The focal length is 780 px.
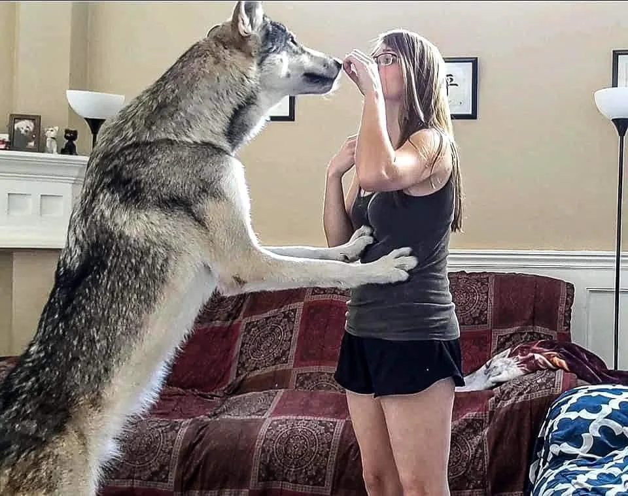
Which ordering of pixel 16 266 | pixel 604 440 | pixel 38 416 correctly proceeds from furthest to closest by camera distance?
pixel 16 266, pixel 604 440, pixel 38 416

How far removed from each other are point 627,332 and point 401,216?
241 centimetres

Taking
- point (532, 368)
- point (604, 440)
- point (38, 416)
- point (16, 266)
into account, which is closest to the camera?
point (38, 416)

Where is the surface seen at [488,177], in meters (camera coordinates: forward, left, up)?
(3.96, -0.89, 0.36)

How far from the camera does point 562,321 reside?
341 cm

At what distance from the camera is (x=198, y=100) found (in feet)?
5.92

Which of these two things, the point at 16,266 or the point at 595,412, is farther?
the point at 16,266

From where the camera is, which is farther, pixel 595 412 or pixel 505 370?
pixel 505 370

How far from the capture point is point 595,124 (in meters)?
3.82

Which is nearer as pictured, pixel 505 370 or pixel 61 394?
pixel 61 394

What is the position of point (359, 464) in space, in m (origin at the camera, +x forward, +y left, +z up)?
(2.73, -0.16, -0.76)

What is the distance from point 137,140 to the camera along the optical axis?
176 cm

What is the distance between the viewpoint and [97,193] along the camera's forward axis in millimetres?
1754

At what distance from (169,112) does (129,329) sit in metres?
0.51

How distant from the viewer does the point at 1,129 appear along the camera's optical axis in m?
4.04

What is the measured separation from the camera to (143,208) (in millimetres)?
1727

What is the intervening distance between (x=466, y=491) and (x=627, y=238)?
1.73 m

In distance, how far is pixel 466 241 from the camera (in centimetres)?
397

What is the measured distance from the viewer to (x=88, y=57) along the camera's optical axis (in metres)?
4.34

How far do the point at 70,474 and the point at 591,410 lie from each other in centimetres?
166

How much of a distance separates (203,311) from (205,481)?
1.05 metres

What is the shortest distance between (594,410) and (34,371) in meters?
1.75

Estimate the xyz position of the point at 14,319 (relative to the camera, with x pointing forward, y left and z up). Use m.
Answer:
(4.05, 1.56, -0.37)
